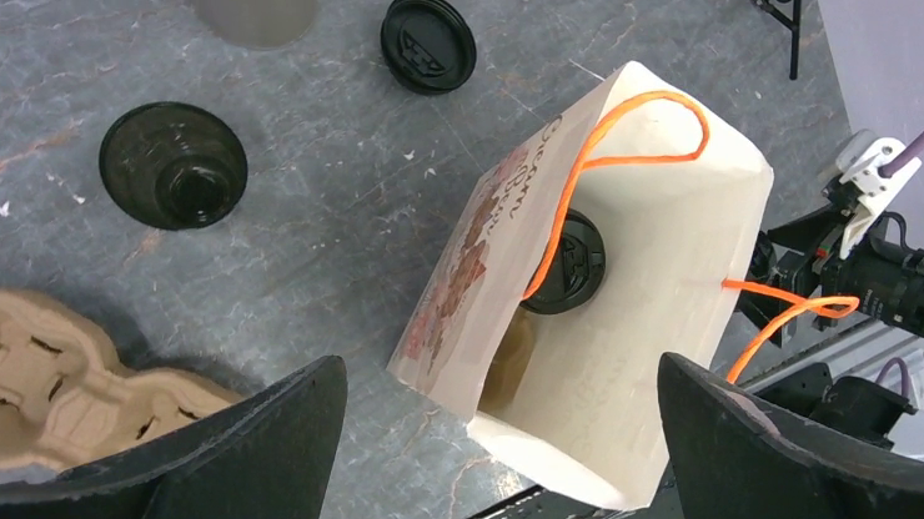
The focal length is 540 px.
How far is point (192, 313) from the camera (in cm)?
44.7
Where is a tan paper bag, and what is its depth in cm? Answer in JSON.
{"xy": [570, 427], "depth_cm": 38.7}
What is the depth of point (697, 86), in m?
0.64
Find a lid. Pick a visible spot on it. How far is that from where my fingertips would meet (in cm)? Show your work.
Where the fingertips would meet: at (499, 365), depth ~ 14.9 cm
Lid: at (426, 34), depth ~ 50.8 cm
Forward = object depth - fingertip depth = 50.8 - 14.9 = 35.9 cm
Right of the fingertips ~ -7.4 cm
Down from the fingertips ~ -26.8 cm
Distance = sqrt(forward**2 + right**2 + down**2) = sqrt(35.9**2 + (-7.4)**2 + (-26.8)**2) = 45.4 cm
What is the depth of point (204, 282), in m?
0.45
